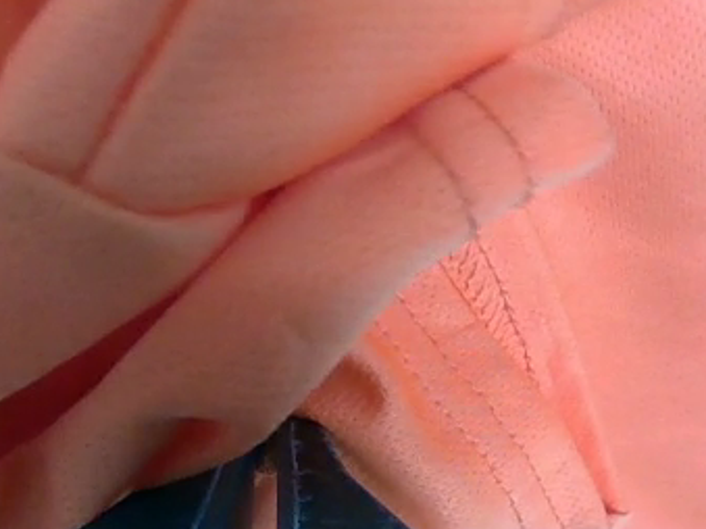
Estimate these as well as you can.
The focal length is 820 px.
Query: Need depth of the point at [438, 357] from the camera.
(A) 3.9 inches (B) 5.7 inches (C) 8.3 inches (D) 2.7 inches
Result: (B)
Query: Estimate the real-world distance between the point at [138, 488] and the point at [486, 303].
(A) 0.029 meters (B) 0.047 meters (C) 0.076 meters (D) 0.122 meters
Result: (C)
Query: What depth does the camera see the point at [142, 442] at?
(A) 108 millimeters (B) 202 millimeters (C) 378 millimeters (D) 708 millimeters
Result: (A)
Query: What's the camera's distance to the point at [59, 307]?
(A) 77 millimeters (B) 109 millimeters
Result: (B)
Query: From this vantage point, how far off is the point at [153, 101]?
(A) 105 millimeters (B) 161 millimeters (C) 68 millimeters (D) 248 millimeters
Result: (A)
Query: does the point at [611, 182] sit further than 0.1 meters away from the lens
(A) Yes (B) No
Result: (A)
